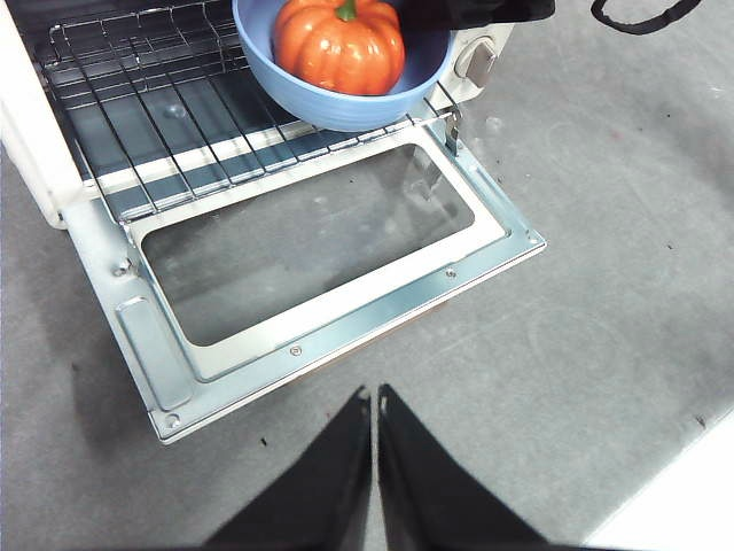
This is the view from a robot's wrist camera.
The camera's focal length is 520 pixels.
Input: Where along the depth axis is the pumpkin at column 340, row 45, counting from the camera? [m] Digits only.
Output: 0.298
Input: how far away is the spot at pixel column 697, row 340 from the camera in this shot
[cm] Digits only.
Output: 43.2
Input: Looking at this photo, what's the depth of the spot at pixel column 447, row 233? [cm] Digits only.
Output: 43.3
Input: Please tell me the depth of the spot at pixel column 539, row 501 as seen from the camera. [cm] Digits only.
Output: 34.1
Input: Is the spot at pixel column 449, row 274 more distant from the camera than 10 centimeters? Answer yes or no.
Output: yes
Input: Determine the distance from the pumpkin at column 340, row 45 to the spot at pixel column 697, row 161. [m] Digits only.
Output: 0.437
